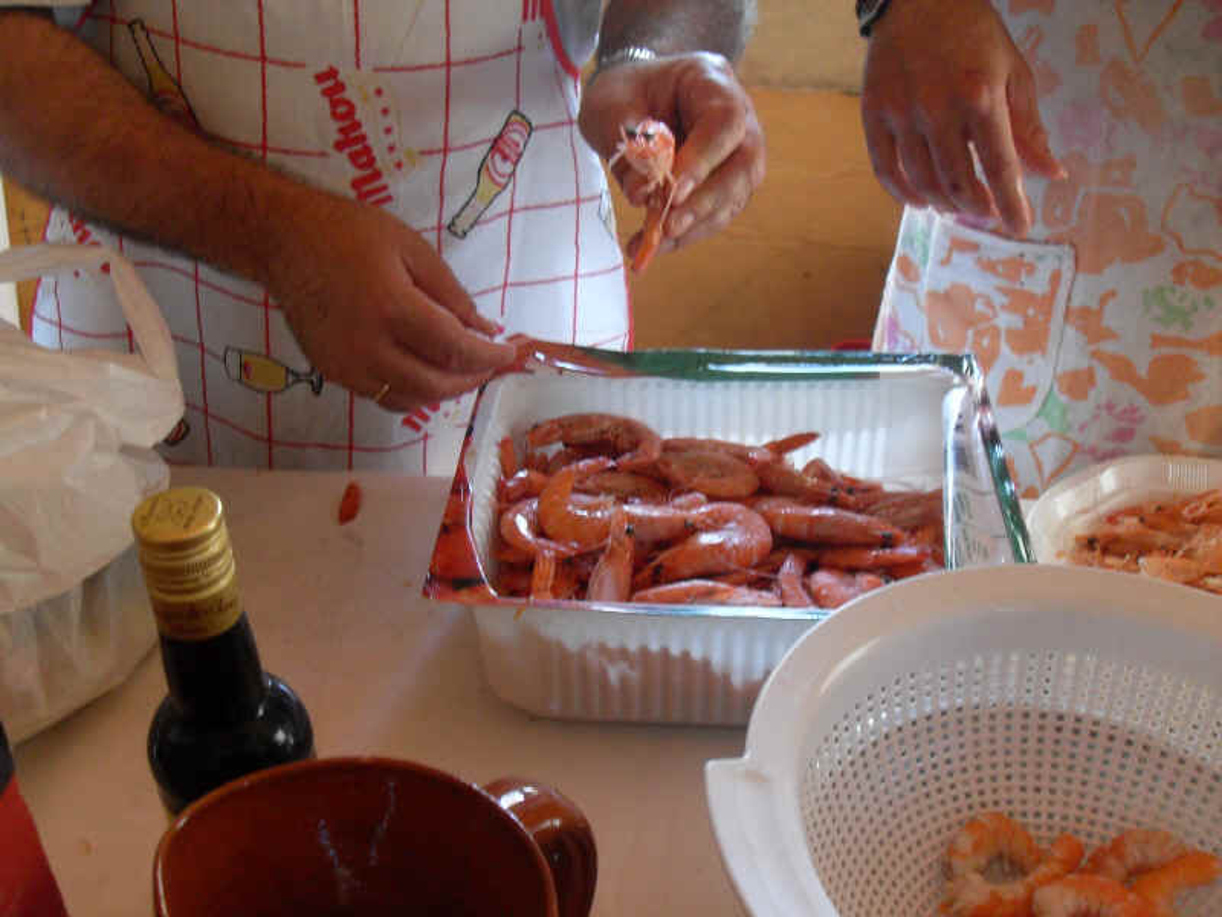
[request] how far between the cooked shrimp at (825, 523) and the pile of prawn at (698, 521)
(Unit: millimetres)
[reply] 69 mm
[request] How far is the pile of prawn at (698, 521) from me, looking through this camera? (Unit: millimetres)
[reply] 862 mm
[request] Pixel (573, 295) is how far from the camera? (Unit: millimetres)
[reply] 1111 mm
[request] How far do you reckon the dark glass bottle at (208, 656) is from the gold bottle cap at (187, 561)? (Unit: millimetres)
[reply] 54 mm
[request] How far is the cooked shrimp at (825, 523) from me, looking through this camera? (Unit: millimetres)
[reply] 867 mm
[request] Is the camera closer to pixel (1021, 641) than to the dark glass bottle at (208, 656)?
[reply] no
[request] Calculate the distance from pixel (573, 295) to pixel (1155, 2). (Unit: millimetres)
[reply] 424 mm
